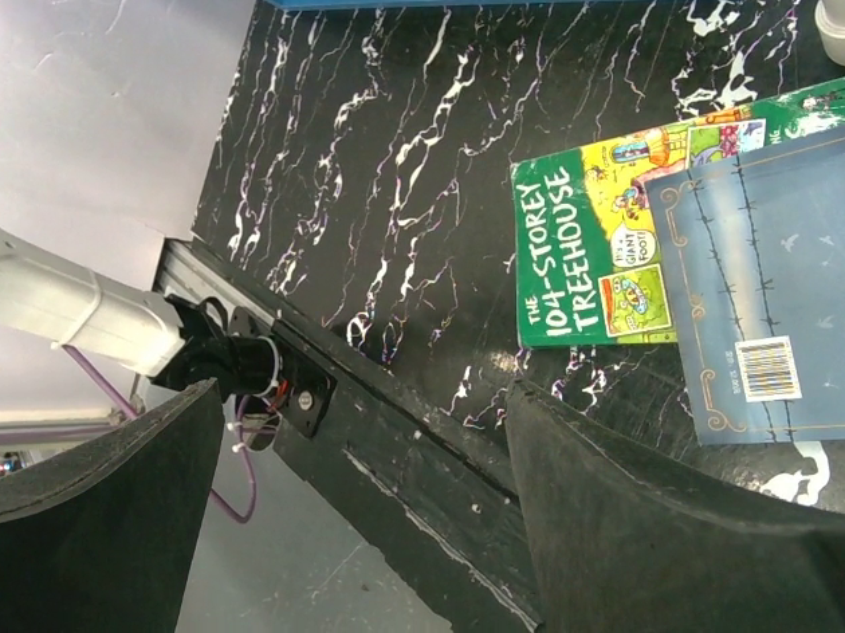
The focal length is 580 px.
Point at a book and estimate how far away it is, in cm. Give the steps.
Location: (797, 223)
Edges: (791, 141), (803, 439)
Span in the image = √((803 - 791)² + (439 - 141)²) = 298 px
Real span ≈ 14.4 cm
Distance = focal length · real span / span in the image = 580 · 14.4 / 298 = 28.0 cm
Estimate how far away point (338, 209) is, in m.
0.595
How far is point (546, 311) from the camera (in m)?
0.393
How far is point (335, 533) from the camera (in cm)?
55.4
